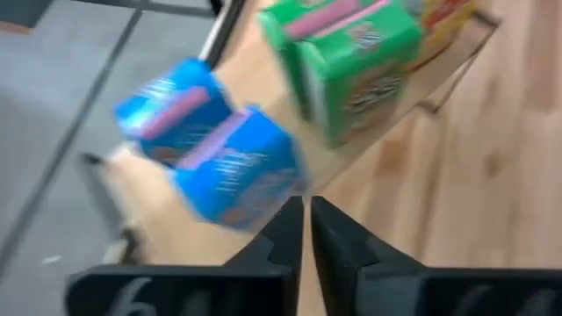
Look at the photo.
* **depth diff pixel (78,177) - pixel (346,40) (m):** 1.395
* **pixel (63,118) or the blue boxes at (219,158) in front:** blue boxes at (219,158)
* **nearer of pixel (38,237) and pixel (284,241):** pixel (284,241)
